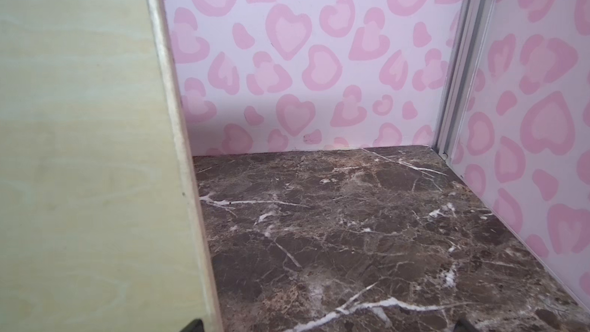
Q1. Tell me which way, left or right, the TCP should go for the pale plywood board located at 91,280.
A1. left

